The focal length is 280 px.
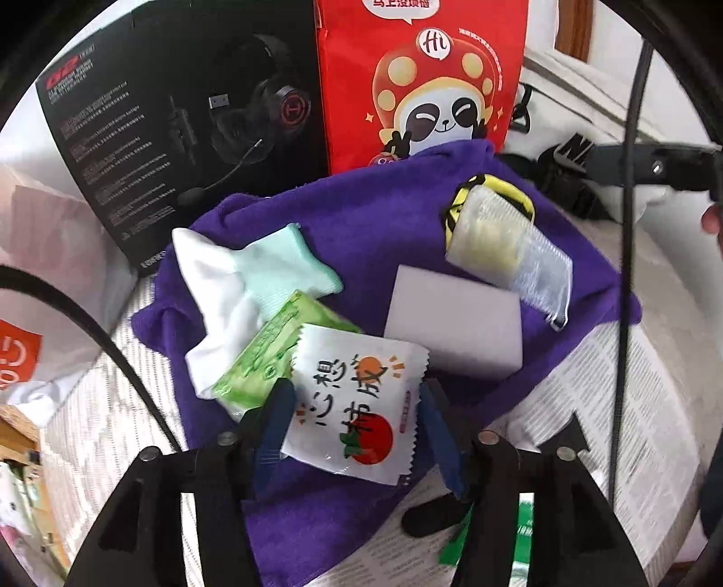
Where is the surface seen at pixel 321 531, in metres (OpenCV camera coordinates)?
(-0.016, 0.102, 0.099)

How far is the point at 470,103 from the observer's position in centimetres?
20.7

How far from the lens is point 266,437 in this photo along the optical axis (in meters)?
0.08

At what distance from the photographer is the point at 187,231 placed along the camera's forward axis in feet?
0.53

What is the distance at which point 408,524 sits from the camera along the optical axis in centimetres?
12.0

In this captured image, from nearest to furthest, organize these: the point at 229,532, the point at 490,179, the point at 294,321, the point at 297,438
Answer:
the point at 229,532, the point at 297,438, the point at 294,321, the point at 490,179

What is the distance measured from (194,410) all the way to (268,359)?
0.177 ft

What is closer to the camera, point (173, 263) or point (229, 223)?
point (173, 263)

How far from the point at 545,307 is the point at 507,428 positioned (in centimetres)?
9.0

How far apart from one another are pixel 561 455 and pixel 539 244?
0.606 feet

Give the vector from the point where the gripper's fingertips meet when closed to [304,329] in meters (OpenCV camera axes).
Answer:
(-0.025, -0.027, 0.001)

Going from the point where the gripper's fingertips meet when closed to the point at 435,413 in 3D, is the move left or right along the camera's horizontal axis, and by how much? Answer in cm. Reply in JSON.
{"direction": "right", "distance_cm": 2.8}

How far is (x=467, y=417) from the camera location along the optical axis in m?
0.08

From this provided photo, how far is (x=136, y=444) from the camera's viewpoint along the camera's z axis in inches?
5.54

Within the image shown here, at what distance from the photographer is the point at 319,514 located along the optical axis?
9.7cm

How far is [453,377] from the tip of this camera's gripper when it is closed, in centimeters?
6.4

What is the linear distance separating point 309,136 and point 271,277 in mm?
131

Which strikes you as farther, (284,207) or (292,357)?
(284,207)

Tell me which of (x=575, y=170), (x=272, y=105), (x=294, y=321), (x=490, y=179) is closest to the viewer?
(x=294, y=321)

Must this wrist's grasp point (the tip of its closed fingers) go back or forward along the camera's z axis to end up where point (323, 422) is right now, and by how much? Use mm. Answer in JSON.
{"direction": "back", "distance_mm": 21}

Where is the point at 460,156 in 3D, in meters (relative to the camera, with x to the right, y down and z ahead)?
(0.105, -0.158, 0.234)

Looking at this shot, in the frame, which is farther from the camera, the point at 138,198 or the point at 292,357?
the point at 138,198

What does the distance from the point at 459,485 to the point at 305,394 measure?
7.3 centimetres

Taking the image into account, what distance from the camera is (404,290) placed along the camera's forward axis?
0.16m

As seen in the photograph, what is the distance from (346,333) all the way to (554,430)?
0.508 feet

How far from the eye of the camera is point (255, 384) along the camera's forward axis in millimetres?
122

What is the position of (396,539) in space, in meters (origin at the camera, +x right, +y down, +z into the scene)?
(0.022, 0.127, 0.116)
